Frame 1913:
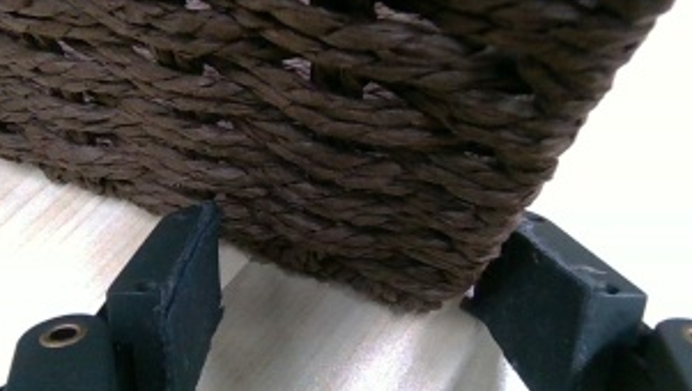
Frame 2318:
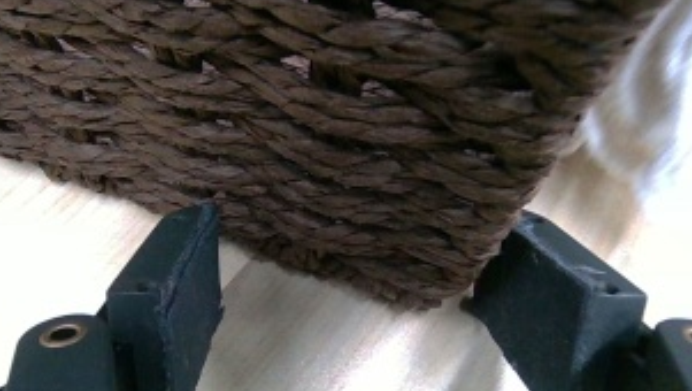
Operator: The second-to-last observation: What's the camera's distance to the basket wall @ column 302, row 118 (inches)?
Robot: approximately 2.6 inches
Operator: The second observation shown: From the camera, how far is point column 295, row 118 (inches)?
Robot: approximately 2.8 inches
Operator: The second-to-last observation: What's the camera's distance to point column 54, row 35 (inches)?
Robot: approximately 2.8 inches
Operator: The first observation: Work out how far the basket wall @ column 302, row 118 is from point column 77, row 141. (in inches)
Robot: approximately 2.1 inches
